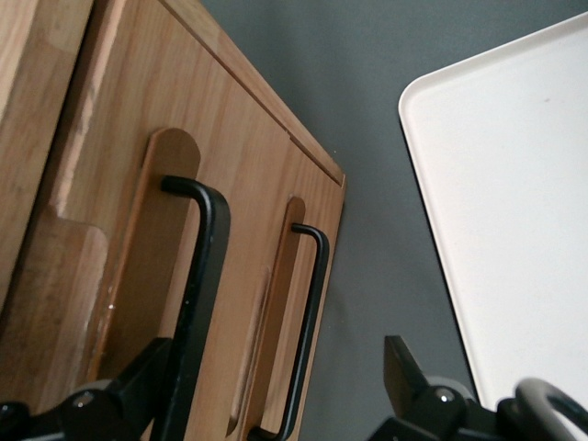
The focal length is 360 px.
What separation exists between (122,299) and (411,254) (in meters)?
0.301

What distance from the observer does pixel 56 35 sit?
110mm

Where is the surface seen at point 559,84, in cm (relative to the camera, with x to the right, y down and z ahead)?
(26.0, -13.5, 34.8)

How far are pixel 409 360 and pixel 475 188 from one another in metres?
0.295

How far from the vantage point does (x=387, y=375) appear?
0.132 meters

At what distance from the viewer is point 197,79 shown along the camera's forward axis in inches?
6.84

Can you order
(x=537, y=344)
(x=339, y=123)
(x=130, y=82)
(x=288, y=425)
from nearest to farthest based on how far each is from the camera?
1. (x=130, y=82)
2. (x=288, y=425)
3. (x=537, y=344)
4. (x=339, y=123)

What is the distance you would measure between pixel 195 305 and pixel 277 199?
5.45 inches

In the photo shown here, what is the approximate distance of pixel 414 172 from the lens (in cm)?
39.0

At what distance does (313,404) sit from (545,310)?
251mm

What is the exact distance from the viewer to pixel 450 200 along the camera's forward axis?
36.9 centimetres

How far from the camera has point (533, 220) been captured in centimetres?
33.7

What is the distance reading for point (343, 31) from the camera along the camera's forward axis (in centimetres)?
45.4

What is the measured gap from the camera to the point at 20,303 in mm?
111

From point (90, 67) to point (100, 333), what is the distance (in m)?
0.099

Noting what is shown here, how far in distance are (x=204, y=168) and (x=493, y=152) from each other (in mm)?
308

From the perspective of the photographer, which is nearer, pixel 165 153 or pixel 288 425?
pixel 165 153

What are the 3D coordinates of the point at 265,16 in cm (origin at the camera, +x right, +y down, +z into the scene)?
(-4.6, -29.4, 50.7)

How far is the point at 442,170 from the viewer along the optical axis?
377mm

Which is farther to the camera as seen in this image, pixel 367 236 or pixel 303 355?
pixel 367 236

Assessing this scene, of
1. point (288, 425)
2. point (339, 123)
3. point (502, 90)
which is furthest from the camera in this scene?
point (339, 123)

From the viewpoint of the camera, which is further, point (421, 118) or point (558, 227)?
point (421, 118)

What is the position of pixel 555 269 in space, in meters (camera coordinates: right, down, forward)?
(0.237, 0.045, 0.324)
